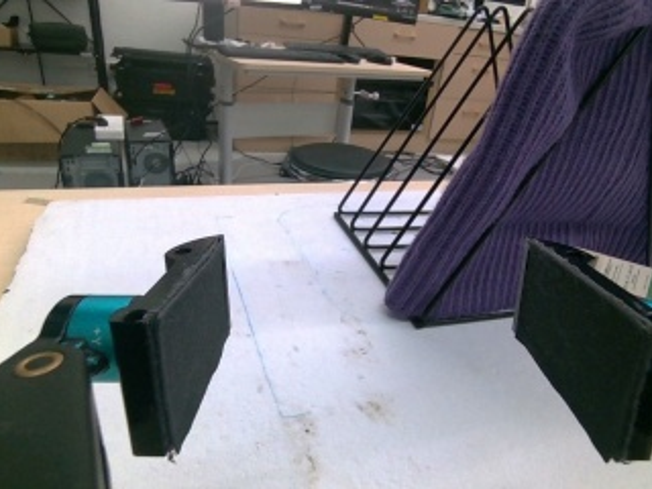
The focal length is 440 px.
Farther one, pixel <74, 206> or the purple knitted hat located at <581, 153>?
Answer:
I think pixel <74, 206>.
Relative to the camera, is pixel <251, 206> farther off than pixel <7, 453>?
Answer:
Yes
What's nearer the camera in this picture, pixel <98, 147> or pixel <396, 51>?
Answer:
The closer one is pixel <98, 147>.
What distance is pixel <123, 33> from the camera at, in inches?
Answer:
It's roughly 104.0 inches from the lens.
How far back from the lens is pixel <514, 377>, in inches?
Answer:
It's 9.1 inches away.
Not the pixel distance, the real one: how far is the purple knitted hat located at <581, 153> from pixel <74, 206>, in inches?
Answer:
About 14.5 inches, straight-line.
